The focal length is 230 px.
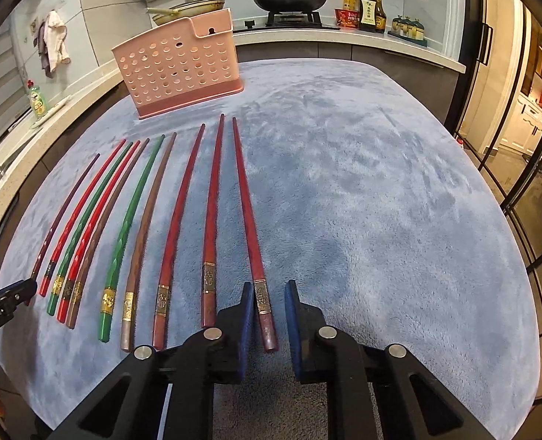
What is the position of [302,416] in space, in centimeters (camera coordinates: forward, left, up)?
(7.9, -1.6, -9.4)

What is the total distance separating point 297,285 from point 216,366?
0.227 feet

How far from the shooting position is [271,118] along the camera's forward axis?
240mm

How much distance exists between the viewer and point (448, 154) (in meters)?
0.188

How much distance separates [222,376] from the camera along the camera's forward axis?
0.202ft

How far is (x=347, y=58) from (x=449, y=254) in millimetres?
789

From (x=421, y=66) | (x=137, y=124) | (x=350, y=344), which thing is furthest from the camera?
(x=421, y=66)

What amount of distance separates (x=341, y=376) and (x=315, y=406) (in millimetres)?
51

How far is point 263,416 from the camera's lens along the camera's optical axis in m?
0.080

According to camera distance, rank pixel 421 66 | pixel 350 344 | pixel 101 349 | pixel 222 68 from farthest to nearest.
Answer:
pixel 421 66 → pixel 222 68 → pixel 101 349 → pixel 350 344

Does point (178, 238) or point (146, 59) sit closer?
point (178, 238)

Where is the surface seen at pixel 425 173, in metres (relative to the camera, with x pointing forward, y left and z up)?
(0.170, -0.140, 0.045)

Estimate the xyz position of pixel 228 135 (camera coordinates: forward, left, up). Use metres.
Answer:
(0.227, 0.044, 0.089)

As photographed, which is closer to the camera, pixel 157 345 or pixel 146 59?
pixel 157 345

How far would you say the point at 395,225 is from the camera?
13.9cm

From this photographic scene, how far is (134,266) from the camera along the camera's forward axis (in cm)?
13.9

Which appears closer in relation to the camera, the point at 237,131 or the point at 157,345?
the point at 157,345

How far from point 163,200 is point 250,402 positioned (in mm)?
165

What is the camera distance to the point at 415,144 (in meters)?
0.198

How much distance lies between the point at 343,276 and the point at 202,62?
1.079 feet

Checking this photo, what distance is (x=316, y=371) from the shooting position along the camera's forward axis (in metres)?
0.062

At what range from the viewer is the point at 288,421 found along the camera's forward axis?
78 millimetres

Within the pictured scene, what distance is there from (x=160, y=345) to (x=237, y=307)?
0.196 feet
